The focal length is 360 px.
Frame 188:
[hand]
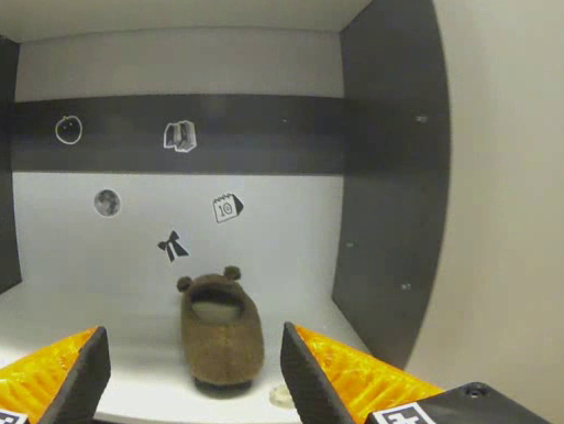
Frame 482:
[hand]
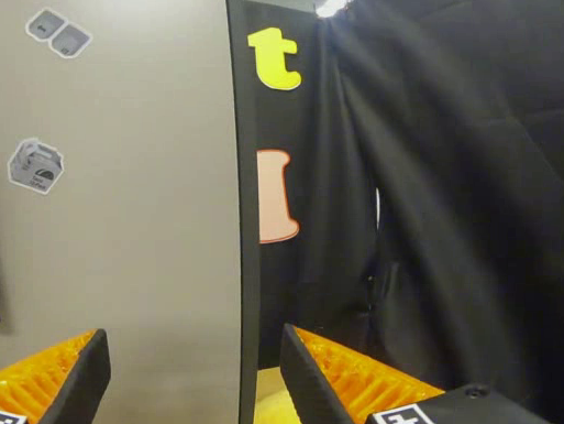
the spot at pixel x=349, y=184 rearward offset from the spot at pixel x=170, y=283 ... 0.853 m
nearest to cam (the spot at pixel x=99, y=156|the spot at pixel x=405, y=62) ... the spot at pixel x=99, y=156
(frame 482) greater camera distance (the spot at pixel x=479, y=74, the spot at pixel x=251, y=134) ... the spot at pixel x=479, y=74
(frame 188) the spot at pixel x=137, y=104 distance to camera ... 0.437 m
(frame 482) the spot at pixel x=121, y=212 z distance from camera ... 0.235 m
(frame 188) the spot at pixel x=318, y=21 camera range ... 0.417 m
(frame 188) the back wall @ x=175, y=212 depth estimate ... 0.474 m
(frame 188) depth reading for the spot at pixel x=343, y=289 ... 0.481 m
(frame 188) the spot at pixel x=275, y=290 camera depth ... 0.517 m
